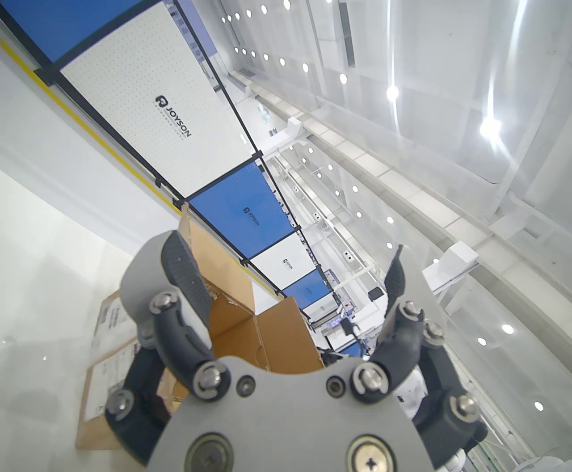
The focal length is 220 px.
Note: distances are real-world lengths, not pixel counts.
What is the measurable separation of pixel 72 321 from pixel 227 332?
0.343 m

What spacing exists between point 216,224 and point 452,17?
4988mm

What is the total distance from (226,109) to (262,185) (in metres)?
0.970

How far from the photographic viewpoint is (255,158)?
2.518 metres

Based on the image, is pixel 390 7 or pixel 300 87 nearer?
pixel 390 7

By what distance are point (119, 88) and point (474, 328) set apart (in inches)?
328.17

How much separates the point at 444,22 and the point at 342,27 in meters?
2.454

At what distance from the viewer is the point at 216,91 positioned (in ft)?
6.738

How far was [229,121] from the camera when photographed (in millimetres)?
2151

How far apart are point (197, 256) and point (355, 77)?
668.6 cm

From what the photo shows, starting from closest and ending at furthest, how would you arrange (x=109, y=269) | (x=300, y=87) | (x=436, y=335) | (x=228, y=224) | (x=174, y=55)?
(x=436, y=335)
(x=109, y=269)
(x=174, y=55)
(x=228, y=224)
(x=300, y=87)

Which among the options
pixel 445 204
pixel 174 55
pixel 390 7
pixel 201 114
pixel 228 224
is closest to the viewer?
pixel 174 55

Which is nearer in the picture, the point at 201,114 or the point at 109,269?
the point at 109,269

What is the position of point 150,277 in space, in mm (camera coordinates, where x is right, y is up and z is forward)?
(-56, -16, 82)

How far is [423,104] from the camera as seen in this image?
4377 mm

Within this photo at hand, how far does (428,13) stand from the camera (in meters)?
3.256

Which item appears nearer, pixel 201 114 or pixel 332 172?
pixel 201 114

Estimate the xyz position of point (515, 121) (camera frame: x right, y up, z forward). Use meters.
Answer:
(3.724, 1.908, 3.186)

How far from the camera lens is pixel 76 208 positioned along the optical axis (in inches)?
48.17

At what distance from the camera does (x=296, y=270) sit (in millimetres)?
4308

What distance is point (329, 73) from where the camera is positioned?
5.880 metres

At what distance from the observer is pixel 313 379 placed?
59 millimetres

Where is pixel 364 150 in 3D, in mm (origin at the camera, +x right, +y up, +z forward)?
(2271, 2655, 6591)
